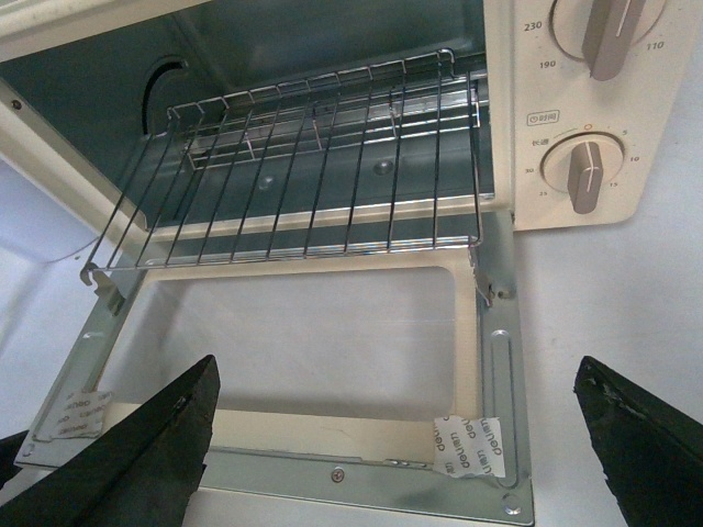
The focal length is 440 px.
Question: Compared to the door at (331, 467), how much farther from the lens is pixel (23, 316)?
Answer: Looks like 19.0 centimeters.

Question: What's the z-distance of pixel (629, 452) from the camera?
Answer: Close to 8.2 centimeters.

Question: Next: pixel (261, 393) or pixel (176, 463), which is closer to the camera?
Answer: That would be pixel (176, 463).

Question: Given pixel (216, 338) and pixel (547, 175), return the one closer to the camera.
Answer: It looks like pixel (547, 175) is nearer.

